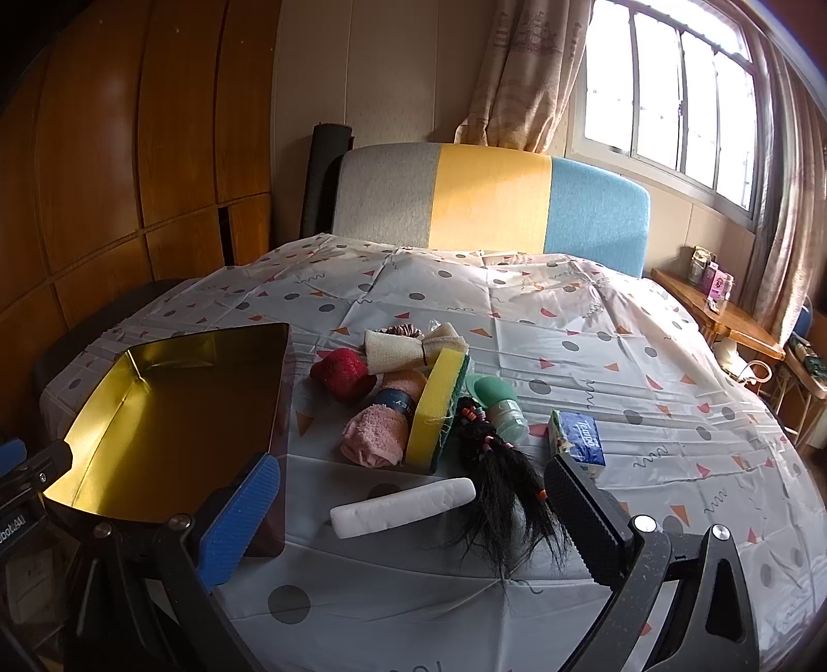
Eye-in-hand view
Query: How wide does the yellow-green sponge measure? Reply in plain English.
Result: About 29mm.
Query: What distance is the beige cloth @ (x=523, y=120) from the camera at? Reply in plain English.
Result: About 822mm.
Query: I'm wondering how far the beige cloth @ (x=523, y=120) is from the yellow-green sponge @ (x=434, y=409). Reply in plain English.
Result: Roughly 1115mm.
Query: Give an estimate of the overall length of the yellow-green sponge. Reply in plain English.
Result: About 120mm, I think.
